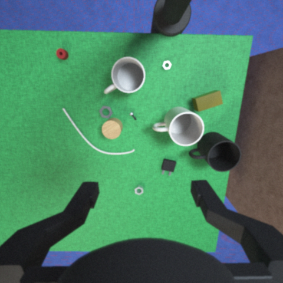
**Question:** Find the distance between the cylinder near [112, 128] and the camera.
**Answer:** 47.4 centimeters

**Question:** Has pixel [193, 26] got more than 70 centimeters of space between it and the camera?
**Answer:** yes

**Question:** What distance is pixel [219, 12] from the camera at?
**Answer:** 119.2 centimeters

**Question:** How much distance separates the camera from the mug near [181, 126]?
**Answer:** 51.3 centimeters

